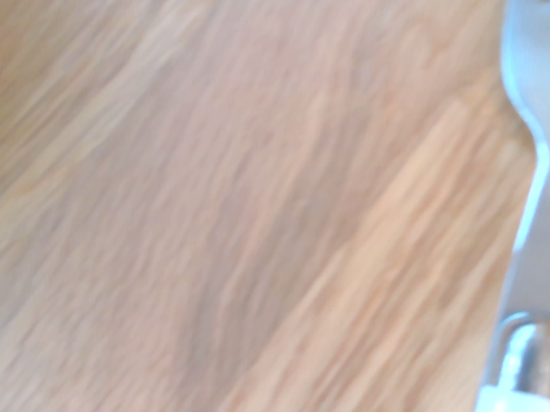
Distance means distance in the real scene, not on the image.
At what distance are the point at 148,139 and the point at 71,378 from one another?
48 mm

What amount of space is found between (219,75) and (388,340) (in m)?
0.062

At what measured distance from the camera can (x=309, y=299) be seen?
5.93 inches

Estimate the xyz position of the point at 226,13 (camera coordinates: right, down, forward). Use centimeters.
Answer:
(-1.0, -3.8, 16.0)

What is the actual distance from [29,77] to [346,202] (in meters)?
0.067

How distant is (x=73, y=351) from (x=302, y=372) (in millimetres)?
44

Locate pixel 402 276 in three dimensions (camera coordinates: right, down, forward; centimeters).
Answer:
(2.5, 1.4, 15.1)

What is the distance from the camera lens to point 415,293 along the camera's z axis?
0.492 feet

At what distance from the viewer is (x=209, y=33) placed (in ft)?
0.524

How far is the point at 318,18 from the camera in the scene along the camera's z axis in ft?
0.523

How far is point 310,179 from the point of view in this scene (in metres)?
0.154

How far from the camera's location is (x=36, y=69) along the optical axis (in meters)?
0.160

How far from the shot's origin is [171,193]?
15.5 centimetres

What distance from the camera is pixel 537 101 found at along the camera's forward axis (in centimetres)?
15.3

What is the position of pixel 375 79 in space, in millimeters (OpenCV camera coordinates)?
(20, -25, 157)

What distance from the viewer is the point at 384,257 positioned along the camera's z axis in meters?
0.151

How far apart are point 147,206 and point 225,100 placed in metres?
0.026
